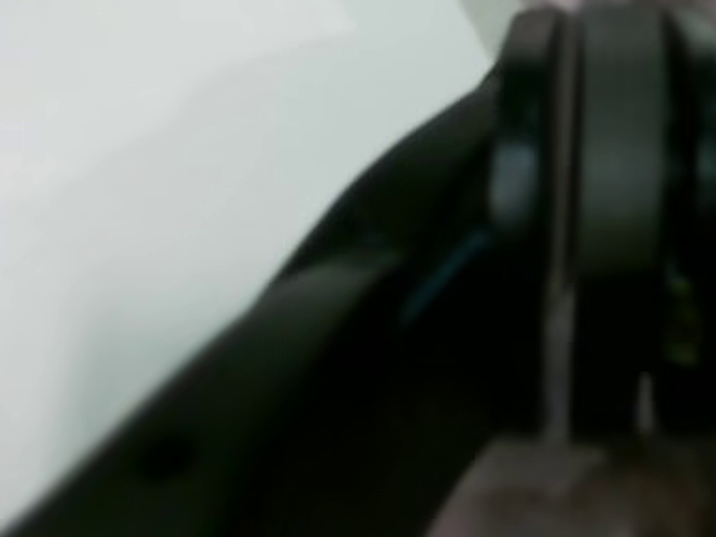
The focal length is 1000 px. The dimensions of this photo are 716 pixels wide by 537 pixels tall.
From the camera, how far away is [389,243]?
8.5cm

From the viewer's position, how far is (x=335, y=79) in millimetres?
149

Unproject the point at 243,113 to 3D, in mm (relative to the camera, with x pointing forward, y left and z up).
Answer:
(149, 15, 22)

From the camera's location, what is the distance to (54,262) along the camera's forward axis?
0.495 ft

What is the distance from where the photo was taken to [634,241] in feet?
0.293

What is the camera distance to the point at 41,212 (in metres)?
0.150

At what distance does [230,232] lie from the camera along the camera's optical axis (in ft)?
0.494

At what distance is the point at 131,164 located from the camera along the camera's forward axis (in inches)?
5.88

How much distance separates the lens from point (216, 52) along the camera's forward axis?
0.485ft

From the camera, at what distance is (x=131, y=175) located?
0.490ft

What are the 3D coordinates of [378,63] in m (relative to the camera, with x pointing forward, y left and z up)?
(0.148, -0.003, 0.030)
